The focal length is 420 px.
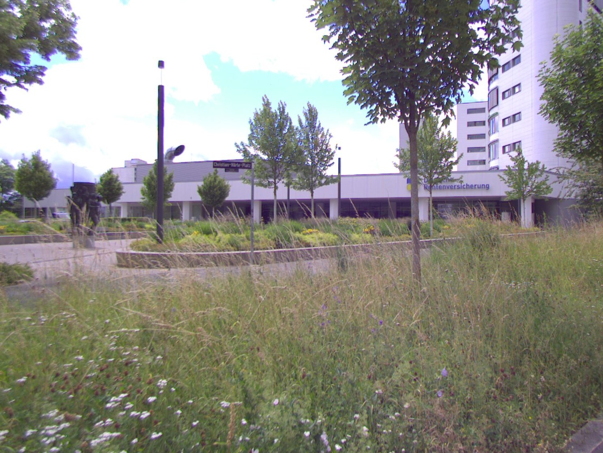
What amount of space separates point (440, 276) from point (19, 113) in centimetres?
1217

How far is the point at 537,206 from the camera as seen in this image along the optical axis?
1740 inches

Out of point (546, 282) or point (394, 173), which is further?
point (394, 173)

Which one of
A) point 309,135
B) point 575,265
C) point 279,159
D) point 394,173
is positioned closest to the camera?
point 575,265

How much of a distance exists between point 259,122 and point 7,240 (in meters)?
16.5

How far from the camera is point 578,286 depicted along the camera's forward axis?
5.90 metres

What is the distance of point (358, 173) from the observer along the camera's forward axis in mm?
44493

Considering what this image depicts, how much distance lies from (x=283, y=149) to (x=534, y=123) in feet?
122

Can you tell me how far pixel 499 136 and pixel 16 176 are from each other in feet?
162

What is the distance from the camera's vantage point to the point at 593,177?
16962 mm

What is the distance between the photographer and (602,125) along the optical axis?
1009 cm

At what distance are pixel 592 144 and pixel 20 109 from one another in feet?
52.6

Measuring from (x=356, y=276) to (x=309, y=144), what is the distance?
17.0m

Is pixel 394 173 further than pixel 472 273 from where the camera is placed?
Yes

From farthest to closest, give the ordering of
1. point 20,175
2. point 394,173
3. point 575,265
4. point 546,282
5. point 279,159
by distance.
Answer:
point 394,173 > point 20,175 > point 279,159 > point 575,265 > point 546,282

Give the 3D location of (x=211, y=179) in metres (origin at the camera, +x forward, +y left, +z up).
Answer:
(42.60, 8.85, 4.48)

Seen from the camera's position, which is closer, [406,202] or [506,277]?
[506,277]

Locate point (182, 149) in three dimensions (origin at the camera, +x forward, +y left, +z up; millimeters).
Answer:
(67945, 18655, 11642)

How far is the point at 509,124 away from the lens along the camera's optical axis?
161 ft

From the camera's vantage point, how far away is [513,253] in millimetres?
7552

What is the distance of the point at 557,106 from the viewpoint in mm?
11254

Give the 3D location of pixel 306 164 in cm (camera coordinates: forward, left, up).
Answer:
(2353, -31, 335)

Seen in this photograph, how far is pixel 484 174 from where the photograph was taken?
1556 inches
